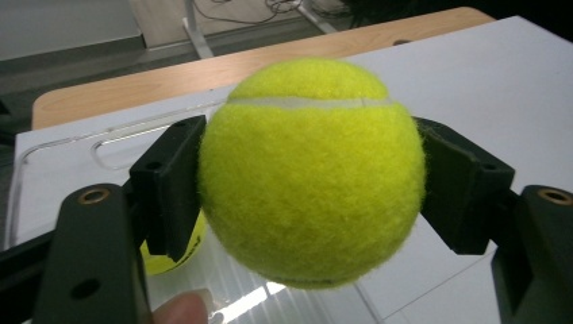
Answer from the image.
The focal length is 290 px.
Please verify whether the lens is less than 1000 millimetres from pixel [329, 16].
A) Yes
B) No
B) No
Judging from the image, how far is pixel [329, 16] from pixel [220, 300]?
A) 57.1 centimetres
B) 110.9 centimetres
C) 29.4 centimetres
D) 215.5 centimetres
D) 215.5 centimetres
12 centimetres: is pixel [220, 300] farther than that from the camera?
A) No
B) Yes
B) Yes
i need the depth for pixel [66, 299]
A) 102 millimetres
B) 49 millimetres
B) 49 millimetres
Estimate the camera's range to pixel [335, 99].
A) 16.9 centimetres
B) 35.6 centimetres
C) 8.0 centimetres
C) 8.0 centimetres
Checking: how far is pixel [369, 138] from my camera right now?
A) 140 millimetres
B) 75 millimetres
B) 75 millimetres
